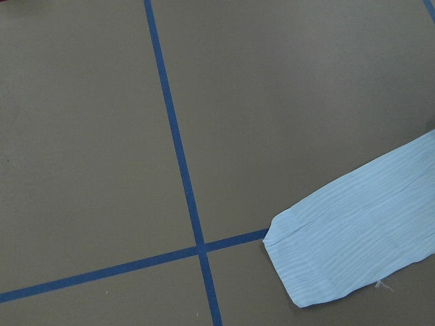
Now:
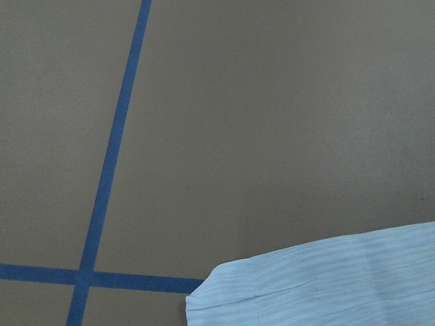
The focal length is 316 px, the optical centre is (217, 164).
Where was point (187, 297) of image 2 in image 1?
[263, 240]
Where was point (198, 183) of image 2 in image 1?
[244, 173]
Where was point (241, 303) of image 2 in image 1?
[293, 234]
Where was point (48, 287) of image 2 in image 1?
[184, 260]
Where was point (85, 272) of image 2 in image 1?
[200, 245]
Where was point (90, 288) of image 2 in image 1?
[207, 253]
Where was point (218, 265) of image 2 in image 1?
[274, 217]
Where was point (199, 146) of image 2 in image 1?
[236, 148]
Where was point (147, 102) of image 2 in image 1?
[191, 128]
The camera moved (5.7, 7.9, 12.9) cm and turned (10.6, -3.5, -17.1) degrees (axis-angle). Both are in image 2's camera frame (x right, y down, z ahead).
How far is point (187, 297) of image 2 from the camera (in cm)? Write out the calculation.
Same point in image 1: (263, 240)
Lens distortion: small
Without the rotation = (263, 240) rotated by (-10.6, 3.5, 17.1) degrees = (251, 320)
Parallax in x = 251 - 187 = 64 px
Pixels from centre = 251 - 217 = 34 px
Depth = (focal length * move right - pixels from centre * move ahead) / parallax = (316 * 5.7 - 34 * 12.9) / 64 = (1801.2 - 438.6) / 64 = 1362.6 / 64 = 21.3 cm
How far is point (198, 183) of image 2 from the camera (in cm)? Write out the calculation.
Same point in image 1: (244, 173)
Lens distortion: small
Without the rotation = (244, 173) rotated by (-10.6, 3.5, 17.1) degrees = (251, 243)
Parallax in y = 243 - 183 = 60 px
Pixels from centre = 243 - 164 = 79 px
Depth = (focal length * move down - pixels from centre * move ahead) / parallax = (316 * 7.9 - 79 * 12.9) / 60 = (2496.4 - 1019.1) / 60 = 1477.3 / 60 = 24.6 cm
